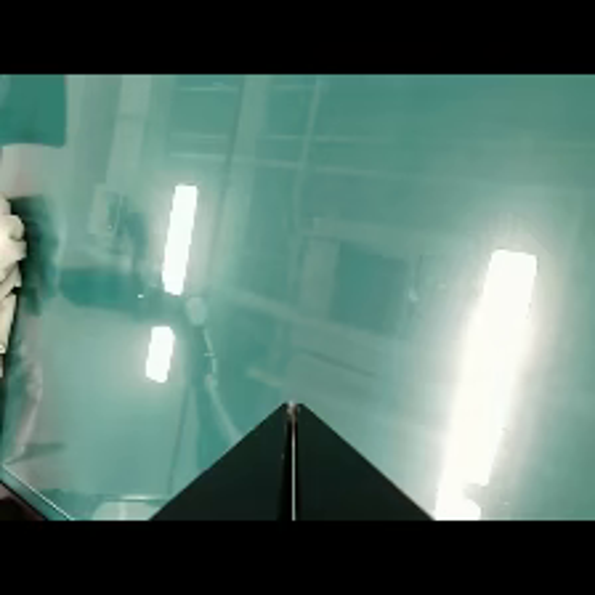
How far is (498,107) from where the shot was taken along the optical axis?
15.55 inches

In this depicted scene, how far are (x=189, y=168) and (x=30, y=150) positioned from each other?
1.027 feet

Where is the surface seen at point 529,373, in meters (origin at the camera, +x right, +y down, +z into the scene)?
(0.170, 0.027, 0.382)

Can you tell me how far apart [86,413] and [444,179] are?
0.476 meters

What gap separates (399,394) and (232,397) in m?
0.167

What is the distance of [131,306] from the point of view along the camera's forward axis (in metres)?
0.648

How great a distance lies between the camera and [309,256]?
495 millimetres

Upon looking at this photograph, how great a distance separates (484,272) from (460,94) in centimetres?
12.2

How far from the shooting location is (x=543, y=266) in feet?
1.237

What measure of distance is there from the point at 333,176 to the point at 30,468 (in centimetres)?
55.4

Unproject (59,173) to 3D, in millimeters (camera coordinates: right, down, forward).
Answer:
(-242, -191, 743)

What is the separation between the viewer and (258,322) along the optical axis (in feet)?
1.735

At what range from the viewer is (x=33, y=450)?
780 mm

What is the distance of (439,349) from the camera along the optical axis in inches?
16.60

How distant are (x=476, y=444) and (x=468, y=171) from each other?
0.599ft

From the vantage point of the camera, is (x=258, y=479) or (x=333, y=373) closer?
(x=258, y=479)

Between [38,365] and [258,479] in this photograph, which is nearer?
[258,479]

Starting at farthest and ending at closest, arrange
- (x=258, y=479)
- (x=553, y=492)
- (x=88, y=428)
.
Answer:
(x=88, y=428), (x=553, y=492), (x=258, y=479)

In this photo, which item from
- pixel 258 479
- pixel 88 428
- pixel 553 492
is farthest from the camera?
pixel 88 428

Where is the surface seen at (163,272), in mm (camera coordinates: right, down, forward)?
(-96, -59, 613)

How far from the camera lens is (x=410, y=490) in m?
0.435

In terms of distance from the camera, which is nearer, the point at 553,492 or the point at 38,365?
the point at 553,492

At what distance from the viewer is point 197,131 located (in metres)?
0.581
